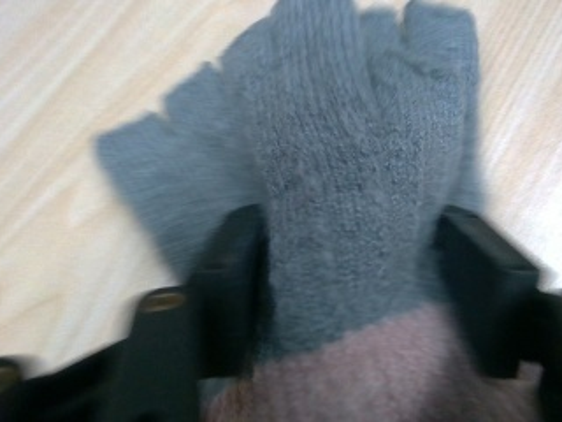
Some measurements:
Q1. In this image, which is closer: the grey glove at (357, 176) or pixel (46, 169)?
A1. the grey glove at (357, 176)

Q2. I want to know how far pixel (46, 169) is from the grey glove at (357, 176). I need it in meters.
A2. about 0.115 m

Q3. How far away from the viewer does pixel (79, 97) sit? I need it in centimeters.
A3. about 14.9 cm

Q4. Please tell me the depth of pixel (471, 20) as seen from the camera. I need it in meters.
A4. about 0.118 m

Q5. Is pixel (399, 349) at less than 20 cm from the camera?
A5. yes

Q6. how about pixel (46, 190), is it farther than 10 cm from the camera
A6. yes

